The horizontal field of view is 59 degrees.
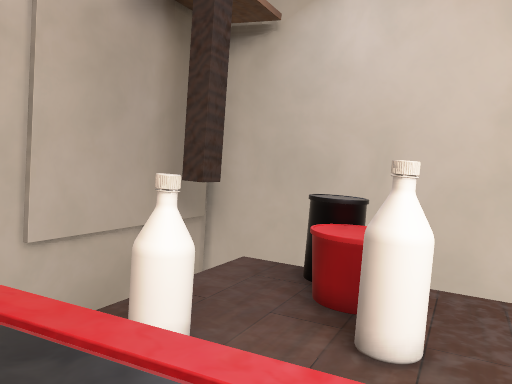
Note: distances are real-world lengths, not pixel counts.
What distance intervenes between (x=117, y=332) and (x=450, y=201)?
172.7 cm

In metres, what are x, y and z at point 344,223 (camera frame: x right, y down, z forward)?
(0.179, 0.064, 0.921)

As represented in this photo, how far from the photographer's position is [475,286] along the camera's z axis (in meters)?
1.797

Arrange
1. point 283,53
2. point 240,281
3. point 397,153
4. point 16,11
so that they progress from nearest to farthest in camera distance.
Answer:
1. point 240,281
2. point 16,11
3. point 397,153
4. point 283,53

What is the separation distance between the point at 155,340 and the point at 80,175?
1.286m

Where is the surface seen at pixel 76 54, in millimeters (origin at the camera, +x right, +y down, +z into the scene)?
(-568, -435, 1440)

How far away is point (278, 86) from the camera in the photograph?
211.8cm

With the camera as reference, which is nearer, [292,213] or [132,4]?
[132,4]

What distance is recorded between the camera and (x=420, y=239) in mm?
568

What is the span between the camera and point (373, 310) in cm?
58.6

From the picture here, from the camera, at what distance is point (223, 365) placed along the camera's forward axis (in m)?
0.302

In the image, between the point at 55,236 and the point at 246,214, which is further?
the point at 246,214

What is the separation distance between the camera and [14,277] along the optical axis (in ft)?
4.394

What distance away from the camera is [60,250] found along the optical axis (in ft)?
4.869

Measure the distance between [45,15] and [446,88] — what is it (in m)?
1.461

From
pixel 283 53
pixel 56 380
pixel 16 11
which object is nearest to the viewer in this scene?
pixel 56 380

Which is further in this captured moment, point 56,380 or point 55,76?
point 55,76

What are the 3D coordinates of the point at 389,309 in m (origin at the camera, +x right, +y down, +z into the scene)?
(0.168, 0.148, 0.574)

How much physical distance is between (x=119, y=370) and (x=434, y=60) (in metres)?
1.877

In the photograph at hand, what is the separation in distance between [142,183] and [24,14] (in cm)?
72.2

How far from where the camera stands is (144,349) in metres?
0.317

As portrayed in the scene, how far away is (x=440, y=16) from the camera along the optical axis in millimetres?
1817

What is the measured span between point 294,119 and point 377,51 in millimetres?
457
